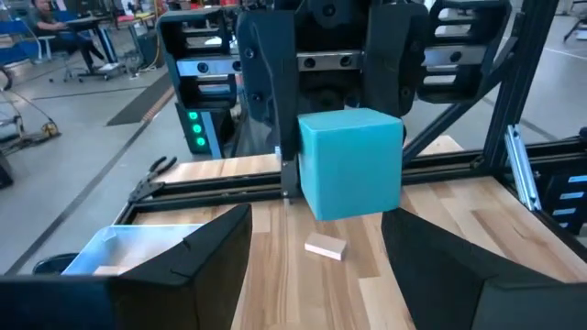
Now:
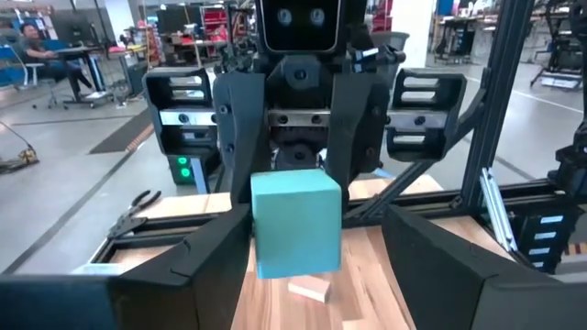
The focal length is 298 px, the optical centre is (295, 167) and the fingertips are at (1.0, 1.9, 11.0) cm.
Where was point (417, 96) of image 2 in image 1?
[451, 31]
